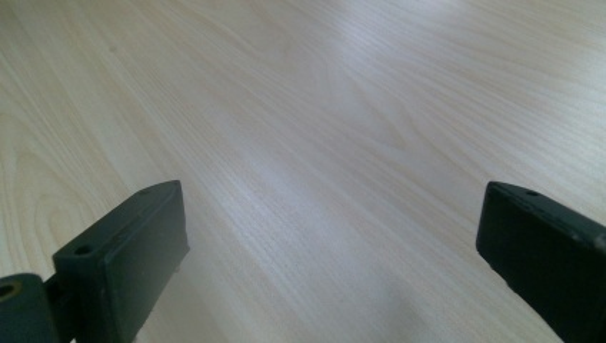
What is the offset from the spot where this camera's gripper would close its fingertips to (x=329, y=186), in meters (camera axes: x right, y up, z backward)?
(0.005, -0.002, -0.053)

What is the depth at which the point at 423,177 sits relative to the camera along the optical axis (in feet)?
0.55

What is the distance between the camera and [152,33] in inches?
9.55

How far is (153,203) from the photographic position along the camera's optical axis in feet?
0.25

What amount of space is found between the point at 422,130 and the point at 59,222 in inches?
7.99

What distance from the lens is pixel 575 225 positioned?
67 mm

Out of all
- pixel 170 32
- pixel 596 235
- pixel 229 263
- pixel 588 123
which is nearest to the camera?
pixel 596 235

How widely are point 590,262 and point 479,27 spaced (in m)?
0.24

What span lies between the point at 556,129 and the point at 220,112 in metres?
0.20

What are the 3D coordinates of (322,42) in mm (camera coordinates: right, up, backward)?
(15, 97, -234)

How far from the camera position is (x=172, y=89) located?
20.7cm

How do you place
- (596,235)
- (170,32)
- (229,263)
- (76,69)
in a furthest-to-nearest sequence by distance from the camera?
(170,32), (76,69), (229,263), (596,235)

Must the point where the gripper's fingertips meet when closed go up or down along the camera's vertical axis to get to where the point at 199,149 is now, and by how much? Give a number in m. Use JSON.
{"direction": "up", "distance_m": 0.019}

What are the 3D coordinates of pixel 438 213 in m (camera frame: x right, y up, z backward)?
(0.068, -0.021, -0.156)

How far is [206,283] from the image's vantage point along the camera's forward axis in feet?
0.46

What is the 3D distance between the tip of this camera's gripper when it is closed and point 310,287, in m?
0.05

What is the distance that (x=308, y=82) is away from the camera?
0.21 meters

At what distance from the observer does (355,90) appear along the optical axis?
0.20 metres

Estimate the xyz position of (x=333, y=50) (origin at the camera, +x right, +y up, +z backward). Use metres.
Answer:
(0.023, 0.088, -0.228)

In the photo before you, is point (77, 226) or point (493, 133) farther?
point (493, 133)

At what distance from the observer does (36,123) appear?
0.19 metres

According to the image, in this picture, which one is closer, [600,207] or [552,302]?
[552,302]

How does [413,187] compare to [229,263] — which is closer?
[229,263]

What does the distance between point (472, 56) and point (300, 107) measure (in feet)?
0.44

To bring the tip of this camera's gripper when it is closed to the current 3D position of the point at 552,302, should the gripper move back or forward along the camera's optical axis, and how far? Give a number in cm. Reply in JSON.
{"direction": "back", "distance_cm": 4.2}

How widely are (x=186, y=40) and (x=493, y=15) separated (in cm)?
24.7

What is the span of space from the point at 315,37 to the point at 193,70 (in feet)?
0.31
